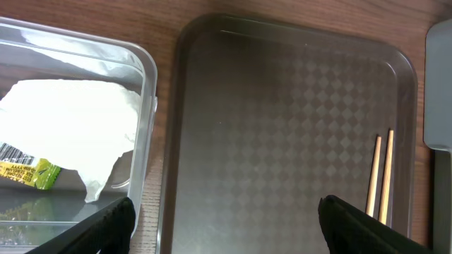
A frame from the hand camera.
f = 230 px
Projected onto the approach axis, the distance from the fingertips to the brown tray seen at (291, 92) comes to 187 mm.
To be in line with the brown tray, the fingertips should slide 74 mm to the right.
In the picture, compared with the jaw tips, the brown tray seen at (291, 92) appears higher.
